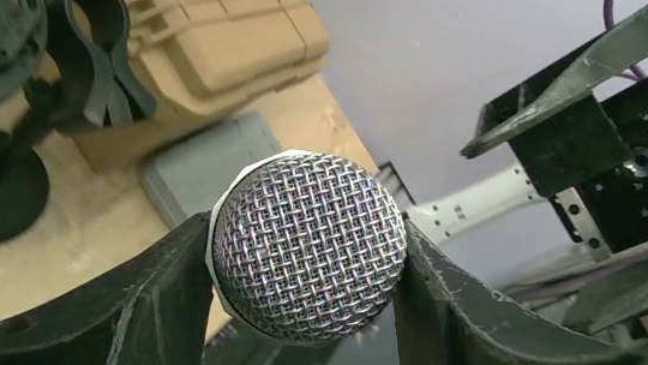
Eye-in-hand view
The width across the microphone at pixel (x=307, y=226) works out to 4.2 centimeters.
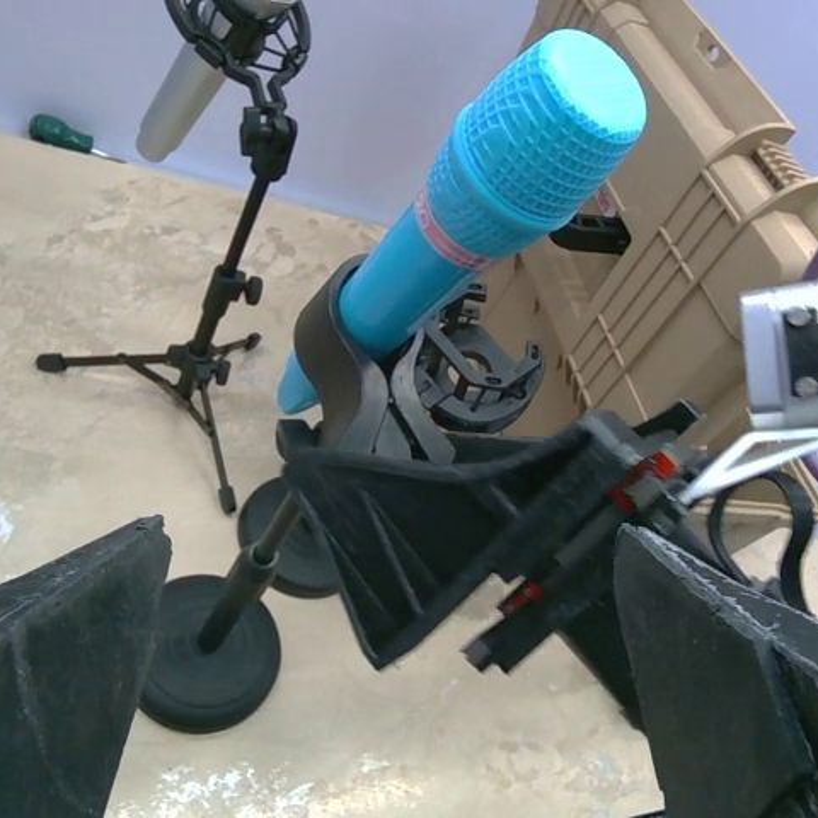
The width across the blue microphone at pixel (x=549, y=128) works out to 3.8 centimeters.
